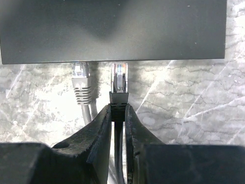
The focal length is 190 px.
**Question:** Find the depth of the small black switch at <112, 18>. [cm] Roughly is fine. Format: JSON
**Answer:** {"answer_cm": 12}

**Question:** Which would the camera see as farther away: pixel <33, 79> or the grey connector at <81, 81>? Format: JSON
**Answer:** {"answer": "pixel <33, 79>"}

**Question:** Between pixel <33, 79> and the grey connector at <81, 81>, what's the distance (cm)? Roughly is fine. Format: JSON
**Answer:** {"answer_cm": 5}

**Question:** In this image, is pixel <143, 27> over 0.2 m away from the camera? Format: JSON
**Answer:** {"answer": false}

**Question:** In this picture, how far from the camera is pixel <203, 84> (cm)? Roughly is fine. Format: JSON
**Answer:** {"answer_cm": 15}

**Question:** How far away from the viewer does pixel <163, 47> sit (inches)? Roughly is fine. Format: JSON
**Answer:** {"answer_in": 5}

